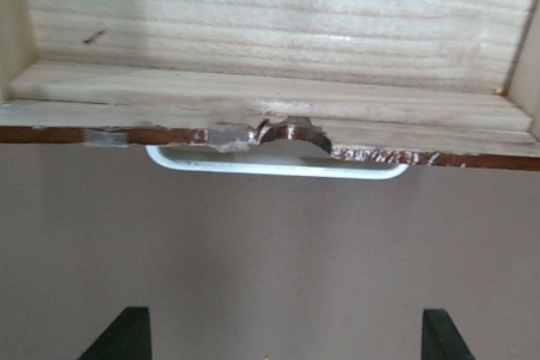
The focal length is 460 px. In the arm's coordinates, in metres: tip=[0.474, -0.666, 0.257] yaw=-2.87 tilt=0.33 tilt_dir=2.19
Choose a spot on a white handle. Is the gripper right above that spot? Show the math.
White handle: pixel (245, 163)
Spot straight below the gripper: (271, 177)
Gap right in the image ≈ -0.016 m
Gap up in the image ≈ 0.010 m
Image right, in the arm's axes = (cos(yaw), sin(yaw)) = (cos(-2.87), sin(-2.87)) = (-0.963, -0.268)
Image up, in the arm's axes = (-sin(yaw), cos(yaw)) = (0.268, -0.963)
Move = gap right × image right + gap up × image up = -0.016 × (-0.963, -0.268) + 0.010 × (0.268, -0.963) = (0.018, -0.005) m
Goal = tip + move = (0.474, -0.666) + (0.018, -0.005) = (0.492, -0.671) m
Length of the move = √(0.018² + (-0.005)²) = 0.019 m
Lined up (within 0.02 m)? 0.019 < 0.02, so yes
